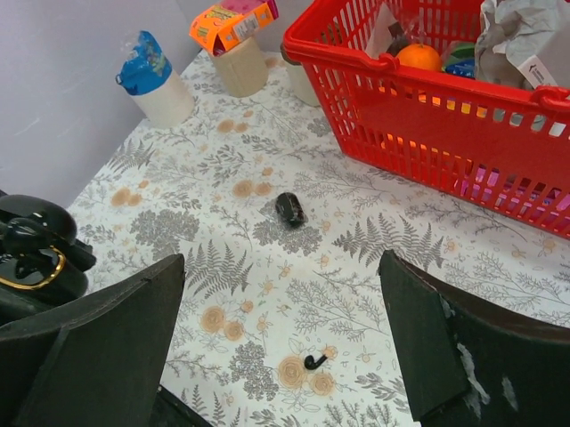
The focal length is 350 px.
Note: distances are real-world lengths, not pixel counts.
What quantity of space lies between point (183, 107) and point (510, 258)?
27.10 inches

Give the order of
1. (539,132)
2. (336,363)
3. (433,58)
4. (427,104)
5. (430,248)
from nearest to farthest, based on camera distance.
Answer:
1. (539,132)
2. (427,104)
3. (336,363)
4. (430,248)
5. (433,58)

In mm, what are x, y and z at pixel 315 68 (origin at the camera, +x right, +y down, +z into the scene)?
(39, -191, 448)

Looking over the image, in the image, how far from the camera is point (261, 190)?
2.067 feet

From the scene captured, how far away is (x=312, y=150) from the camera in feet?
2.110

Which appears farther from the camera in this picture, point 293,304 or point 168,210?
point 168,210

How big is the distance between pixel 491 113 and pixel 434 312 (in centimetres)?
31.7

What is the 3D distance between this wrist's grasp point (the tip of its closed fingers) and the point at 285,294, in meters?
0.381

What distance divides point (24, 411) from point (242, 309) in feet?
1.558

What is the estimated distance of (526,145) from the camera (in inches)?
13.65

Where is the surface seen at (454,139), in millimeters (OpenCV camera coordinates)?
(196, -91, 403)

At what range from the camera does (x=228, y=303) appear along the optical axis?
21.15 inches

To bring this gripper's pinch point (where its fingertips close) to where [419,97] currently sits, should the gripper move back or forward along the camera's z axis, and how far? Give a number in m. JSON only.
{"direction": "forward", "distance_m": 0.233}

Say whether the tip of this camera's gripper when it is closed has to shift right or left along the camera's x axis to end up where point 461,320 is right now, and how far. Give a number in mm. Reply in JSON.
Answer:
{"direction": "right", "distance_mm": 42}

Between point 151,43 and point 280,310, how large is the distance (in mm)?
578

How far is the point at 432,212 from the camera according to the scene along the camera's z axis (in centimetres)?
51.8

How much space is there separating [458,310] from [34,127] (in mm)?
859

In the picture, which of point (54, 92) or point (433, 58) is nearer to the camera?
point (433, 58)

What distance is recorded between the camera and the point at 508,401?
65 mm

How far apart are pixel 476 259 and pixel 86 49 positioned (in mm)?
848

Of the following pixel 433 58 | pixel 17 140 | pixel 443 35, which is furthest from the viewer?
pixel 17 140

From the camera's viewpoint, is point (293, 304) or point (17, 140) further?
point (17, 140)

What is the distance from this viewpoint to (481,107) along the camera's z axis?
346mm

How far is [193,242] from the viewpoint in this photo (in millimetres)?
614

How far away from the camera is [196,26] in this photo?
0.710m

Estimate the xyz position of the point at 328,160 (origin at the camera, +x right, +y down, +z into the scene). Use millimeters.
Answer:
(76, -101, 622)

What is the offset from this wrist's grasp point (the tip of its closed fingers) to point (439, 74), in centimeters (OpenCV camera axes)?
(15.1, -15.8, 18.8)
